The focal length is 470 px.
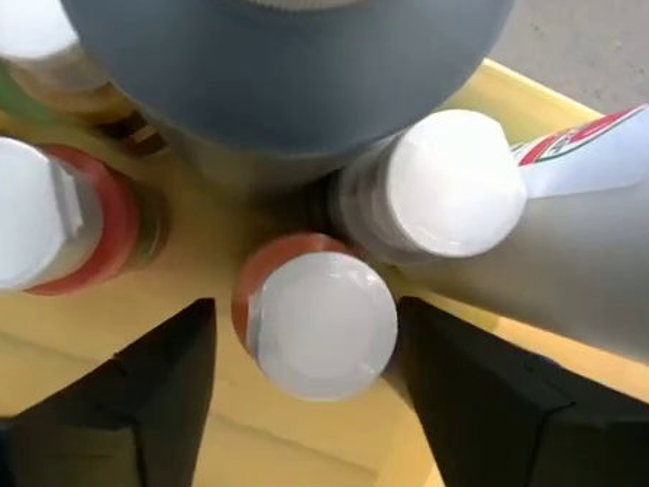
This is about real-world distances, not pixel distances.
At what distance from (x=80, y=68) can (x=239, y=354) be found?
0.404 feet

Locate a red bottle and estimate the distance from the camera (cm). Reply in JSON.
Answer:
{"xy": [2, 218], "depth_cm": 7.3}

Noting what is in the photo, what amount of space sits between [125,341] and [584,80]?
45.16 inches

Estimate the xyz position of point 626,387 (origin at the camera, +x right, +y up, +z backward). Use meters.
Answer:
(0.123, -0.059, -0.207)

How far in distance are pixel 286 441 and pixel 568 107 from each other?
170 millimetres

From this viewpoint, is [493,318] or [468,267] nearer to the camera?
[468,267]

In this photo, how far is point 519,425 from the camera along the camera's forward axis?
66 mm

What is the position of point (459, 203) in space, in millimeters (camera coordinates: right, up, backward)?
(23, 7, -86)

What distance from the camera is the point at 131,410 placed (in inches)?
2.30

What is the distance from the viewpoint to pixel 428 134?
0.085 metres

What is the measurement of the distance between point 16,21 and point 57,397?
62 millimetres

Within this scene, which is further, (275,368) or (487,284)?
(487,284)

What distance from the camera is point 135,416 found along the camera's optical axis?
2.28 inches

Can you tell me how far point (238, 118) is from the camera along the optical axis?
0.160ft

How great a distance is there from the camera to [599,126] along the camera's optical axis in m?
0.093

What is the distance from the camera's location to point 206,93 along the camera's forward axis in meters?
0.047

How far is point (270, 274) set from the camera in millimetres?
83

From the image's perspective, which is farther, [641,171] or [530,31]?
[530,31]

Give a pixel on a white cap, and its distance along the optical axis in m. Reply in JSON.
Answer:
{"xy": [319, 325], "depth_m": 0.082}
